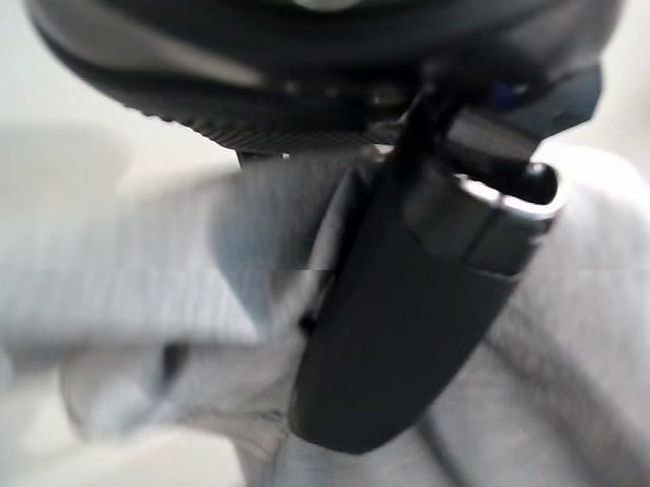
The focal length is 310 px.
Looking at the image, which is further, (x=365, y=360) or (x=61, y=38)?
(x=365, y=360)

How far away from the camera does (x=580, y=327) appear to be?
0.092 m

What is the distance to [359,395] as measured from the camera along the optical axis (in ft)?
0.293

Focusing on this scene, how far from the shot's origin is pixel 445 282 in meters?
0.069

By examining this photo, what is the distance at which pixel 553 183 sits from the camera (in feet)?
0.204

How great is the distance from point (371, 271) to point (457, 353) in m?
0.033

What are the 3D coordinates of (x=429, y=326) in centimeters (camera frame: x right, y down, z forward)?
(2.2, 1.7, 7.5)

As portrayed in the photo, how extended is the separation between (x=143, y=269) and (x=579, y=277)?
0.118 meters

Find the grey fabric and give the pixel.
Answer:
(153, 294)

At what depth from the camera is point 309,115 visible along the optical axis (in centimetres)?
6.1

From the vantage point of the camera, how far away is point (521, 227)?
0.060 metres

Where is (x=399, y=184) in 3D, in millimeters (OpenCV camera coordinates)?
(12, -15, 64)

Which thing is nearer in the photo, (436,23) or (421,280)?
(436,23)

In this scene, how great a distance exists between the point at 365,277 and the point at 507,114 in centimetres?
4.2

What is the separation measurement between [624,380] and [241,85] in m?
0.128

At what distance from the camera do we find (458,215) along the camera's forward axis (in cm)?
6.1

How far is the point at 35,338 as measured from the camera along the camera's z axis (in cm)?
7.4
